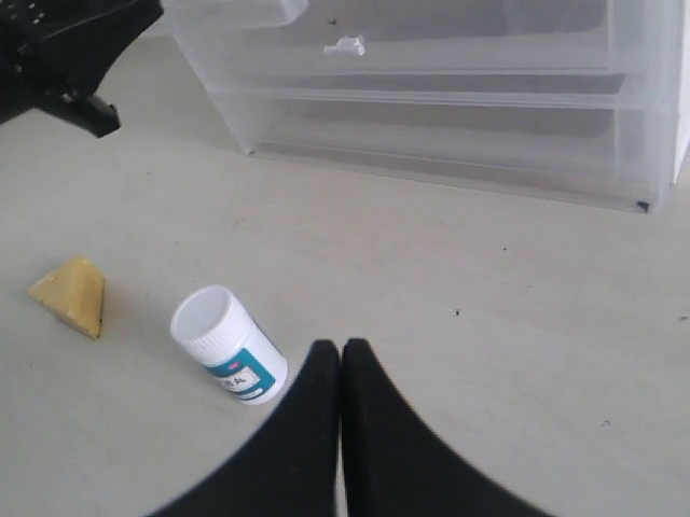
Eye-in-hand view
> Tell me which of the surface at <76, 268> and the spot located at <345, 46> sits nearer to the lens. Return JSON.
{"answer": "spot located at <345, 46>"}
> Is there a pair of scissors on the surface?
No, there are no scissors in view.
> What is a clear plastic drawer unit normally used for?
It is normally used for storing and organising small items.
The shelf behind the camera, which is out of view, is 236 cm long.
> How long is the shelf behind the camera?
236 cm
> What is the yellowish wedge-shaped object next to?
It is next to the white bottle with the teal label.
